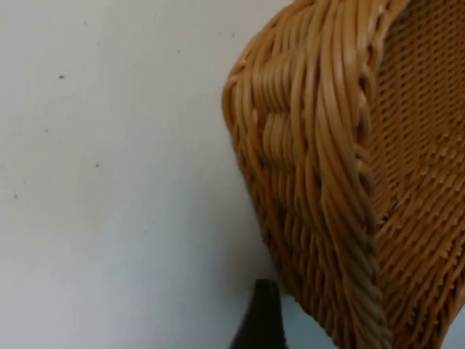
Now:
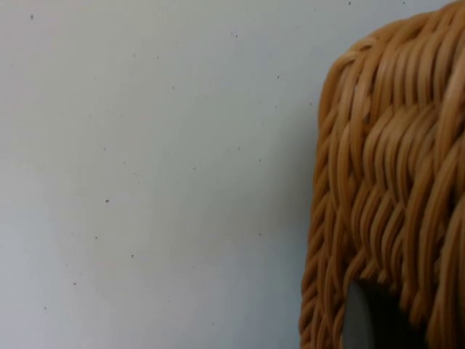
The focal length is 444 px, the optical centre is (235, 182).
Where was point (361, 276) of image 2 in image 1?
moved
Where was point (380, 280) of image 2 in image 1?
moved
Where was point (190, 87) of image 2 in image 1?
out of view
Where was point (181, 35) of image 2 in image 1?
out of view
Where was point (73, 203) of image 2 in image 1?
[16, 74]
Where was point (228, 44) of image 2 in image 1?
out of view
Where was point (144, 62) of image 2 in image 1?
out of view
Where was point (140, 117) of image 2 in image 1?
out of view
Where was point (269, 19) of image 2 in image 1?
out of view
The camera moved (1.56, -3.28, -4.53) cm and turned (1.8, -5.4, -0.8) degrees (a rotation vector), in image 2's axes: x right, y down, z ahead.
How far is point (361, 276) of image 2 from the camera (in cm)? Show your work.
Same point in image 1: it moved, so can't triangulate
Estimated depth ≈ 13.1 cm
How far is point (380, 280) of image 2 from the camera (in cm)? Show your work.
Same point in image 1: it moved, so can't triangulate
Estimated depth ≈ 12.2 cm
